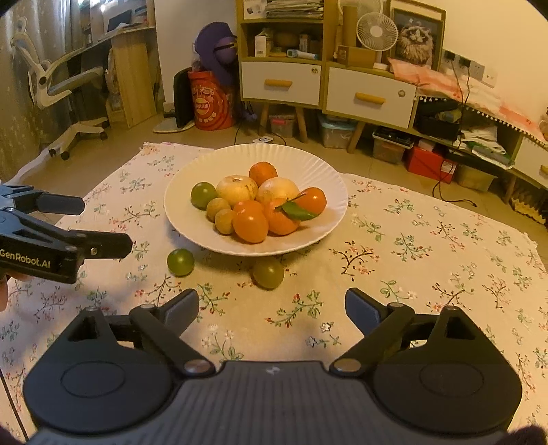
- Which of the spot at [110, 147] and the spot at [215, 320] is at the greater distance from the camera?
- the spot at [110, 147]
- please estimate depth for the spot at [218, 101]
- about 1189 millimetres
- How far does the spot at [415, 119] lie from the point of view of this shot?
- about 850 millimetres
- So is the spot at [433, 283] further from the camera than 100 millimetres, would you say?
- yes
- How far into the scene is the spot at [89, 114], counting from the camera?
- about 1442 millimetres
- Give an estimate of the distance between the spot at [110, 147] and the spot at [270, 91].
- about 1026 millimetres
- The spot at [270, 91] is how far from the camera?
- about 1008 millimetres
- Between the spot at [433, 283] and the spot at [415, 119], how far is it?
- about 909 millimetres
